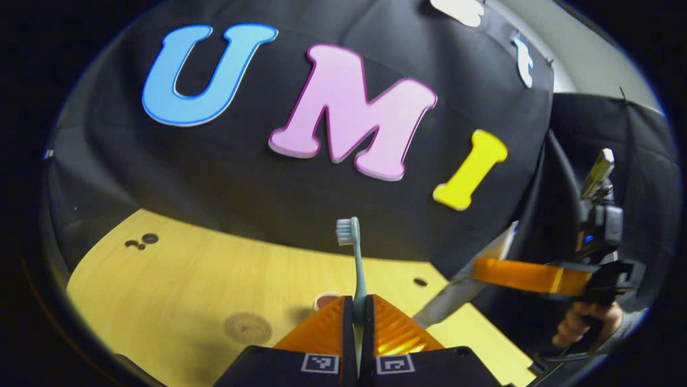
The picture puts the round faint disc @ (247, 326) at a depth of 0.299 m.
The picture puts the spot at pixel (213, 327) at a depth of 0.262 m.
The picture puts the spot at pixel (302, 333) at a depth of 0.083 m.
The picture puts the black cloth wall @ (234, 178) at a depth of 0.480 m.
The picture puts the desktop @ (201, 286) at a depth of 0.350 m.
